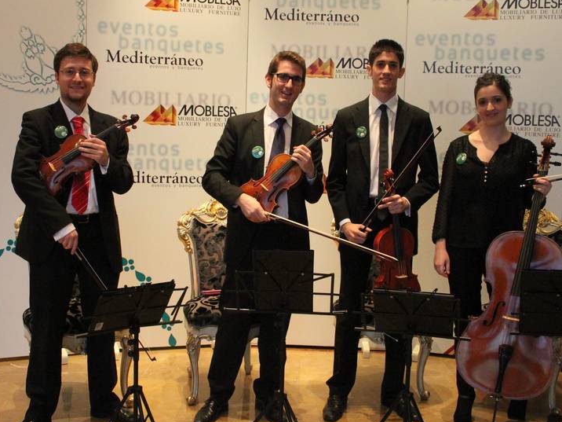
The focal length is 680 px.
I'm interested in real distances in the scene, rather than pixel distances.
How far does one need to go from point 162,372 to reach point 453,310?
239cm

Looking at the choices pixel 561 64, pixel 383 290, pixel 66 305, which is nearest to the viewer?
pixel 383 290

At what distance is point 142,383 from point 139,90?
6.80 feet

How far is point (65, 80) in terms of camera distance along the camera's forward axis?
11.4 ft

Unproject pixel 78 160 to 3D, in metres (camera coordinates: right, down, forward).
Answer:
(-1.01, -0.25, 3.39)

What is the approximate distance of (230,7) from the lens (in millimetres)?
5052

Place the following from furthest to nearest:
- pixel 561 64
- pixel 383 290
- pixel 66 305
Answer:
pixel 561 64, pixel 66 305, pixel 383 290

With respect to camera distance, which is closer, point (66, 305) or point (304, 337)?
point (66, 305)

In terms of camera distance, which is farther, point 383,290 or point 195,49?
point 195,49

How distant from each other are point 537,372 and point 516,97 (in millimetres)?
2282

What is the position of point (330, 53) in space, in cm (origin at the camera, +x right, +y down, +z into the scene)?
(37, -117, 512)

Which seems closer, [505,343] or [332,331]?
[505,343]

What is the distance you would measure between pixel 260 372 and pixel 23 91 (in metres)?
2.53

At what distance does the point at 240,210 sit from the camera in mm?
3639

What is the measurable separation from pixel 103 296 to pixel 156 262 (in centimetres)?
214

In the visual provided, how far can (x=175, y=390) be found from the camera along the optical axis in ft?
14.2

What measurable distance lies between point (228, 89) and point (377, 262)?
1739mm

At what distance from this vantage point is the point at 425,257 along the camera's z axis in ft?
16.9

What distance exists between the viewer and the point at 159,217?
5065mm

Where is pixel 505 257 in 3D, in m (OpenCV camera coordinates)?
(1.15, 0.24, 3.46)

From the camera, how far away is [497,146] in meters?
3.81

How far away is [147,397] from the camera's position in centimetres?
420

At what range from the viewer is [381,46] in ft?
12.5
